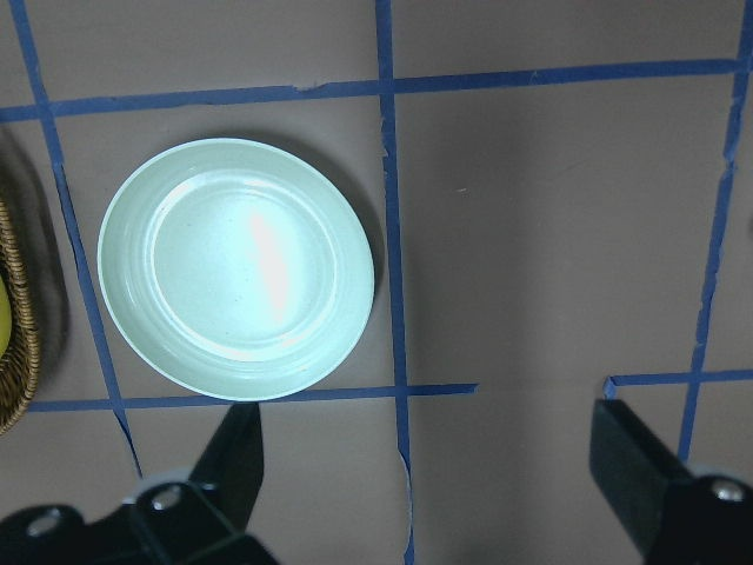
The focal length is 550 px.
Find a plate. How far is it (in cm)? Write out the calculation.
Location: (237, 265)
Edges: (98, 269), (372, 269)
Apparent size = 372 − 98 = 274 px
Real size ≈ 19.6 cm
Depth = focal length × real size ÷ apparent size = 550 × 19.6 ÷ 274 = 39.3 cm
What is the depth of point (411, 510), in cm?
49.3
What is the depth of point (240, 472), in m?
0.123
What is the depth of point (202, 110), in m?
0.379
